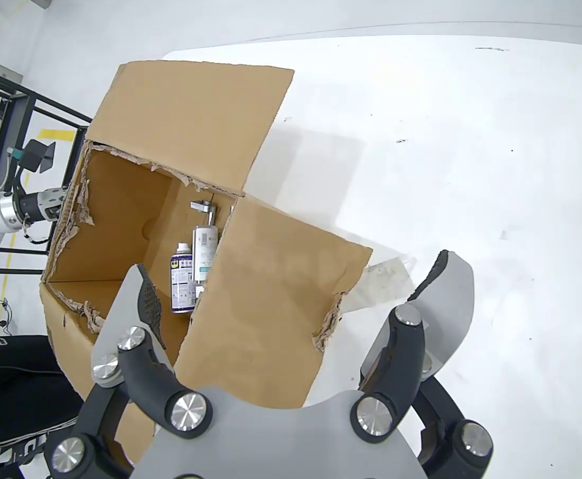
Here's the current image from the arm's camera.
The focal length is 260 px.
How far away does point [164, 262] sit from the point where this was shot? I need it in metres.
approximately 0.469 m
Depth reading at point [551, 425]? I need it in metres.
approximately 0.224 m
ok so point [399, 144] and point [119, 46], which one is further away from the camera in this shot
point [119, 46]
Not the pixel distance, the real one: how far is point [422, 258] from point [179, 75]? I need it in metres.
approximately 0.348 m
